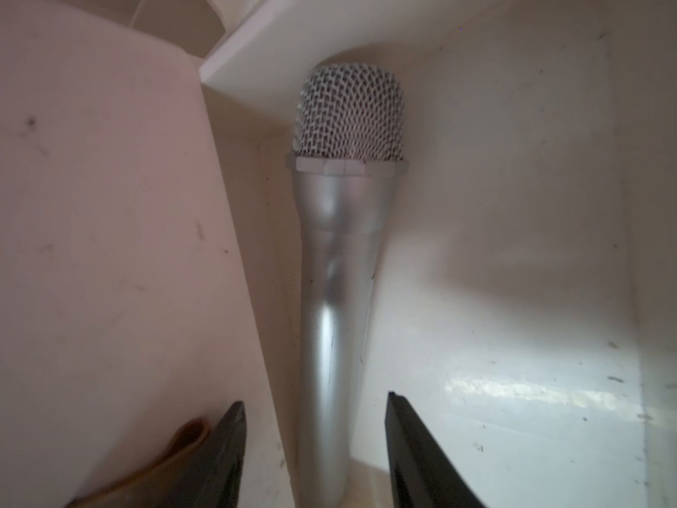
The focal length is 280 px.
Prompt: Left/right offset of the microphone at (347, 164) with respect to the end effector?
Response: right 0.4 in

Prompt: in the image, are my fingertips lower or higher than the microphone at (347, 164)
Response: lower

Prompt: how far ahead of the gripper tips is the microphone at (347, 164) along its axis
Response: approximately 2.0 in

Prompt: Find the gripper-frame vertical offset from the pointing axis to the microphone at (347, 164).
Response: up 2.7 in

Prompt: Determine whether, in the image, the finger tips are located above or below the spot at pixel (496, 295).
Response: below

